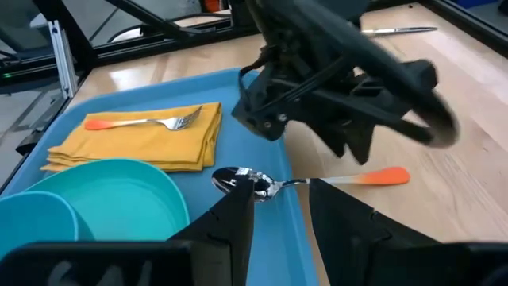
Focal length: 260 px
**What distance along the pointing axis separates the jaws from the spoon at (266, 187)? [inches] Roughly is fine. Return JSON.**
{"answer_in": 5}

